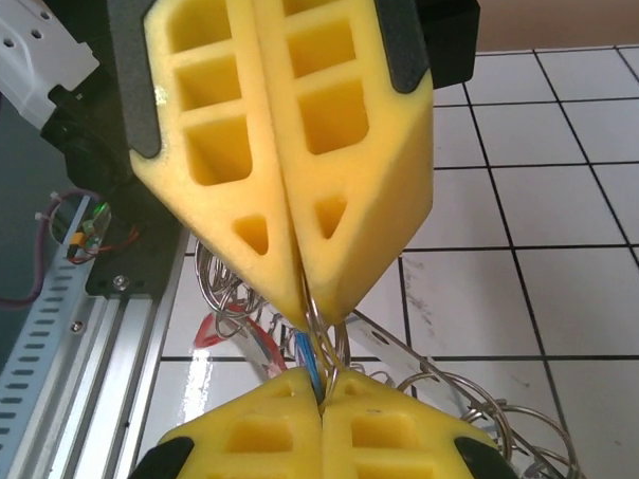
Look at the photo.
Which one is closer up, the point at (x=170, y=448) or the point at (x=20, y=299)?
The nearer one is the point at (x=170, y=448).
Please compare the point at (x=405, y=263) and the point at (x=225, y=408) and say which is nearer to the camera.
That's the point at (x=225, y=408).
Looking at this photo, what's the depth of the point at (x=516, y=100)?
About 19.1 inches from the camera.
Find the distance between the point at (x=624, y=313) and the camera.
Approximately 13.0 inches.
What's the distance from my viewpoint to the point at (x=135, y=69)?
Its depth is about 2.8 inches.
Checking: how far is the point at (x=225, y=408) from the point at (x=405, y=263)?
About 12.3 inches, straight-line.
